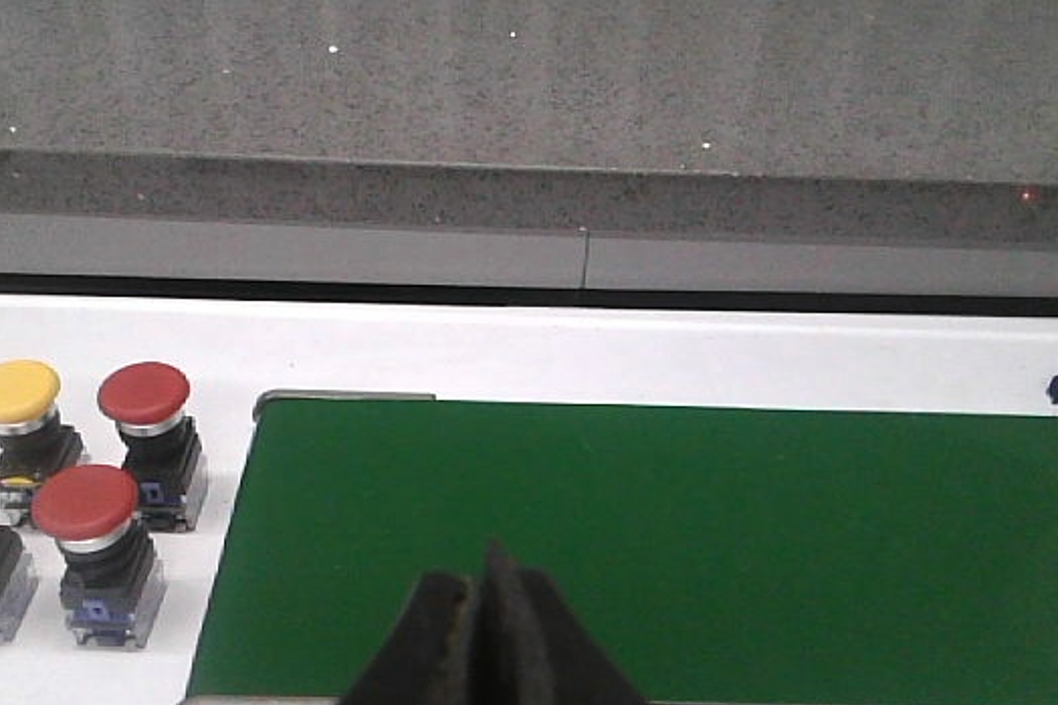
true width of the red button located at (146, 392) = 0.038 metres
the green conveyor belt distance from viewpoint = 0.375 metres
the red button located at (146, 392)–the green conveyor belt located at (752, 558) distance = 0.262 metres
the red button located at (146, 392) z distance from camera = 0.432 metres
